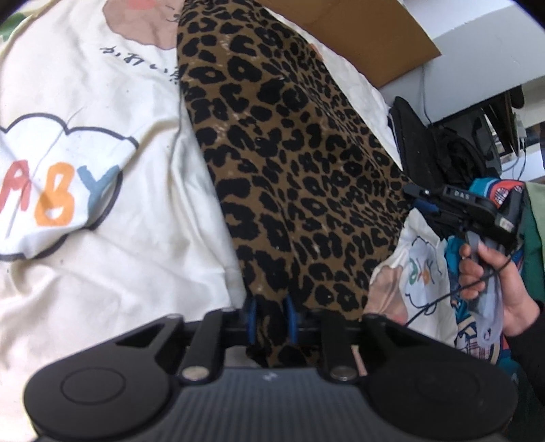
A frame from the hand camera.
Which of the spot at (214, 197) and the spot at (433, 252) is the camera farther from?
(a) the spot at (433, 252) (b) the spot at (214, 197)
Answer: (a) the spot at (433, 252)
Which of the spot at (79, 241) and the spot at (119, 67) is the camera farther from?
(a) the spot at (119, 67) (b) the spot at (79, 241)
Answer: (a) the spot at (119, 67)
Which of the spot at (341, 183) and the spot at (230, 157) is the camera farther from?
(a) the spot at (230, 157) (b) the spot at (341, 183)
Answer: (b) the spot at (341, 183)
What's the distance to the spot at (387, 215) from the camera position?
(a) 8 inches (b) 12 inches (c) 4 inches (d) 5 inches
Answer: (b) 12 inches
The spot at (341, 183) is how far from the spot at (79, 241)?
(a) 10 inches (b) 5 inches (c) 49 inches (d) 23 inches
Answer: (a) 10 inches
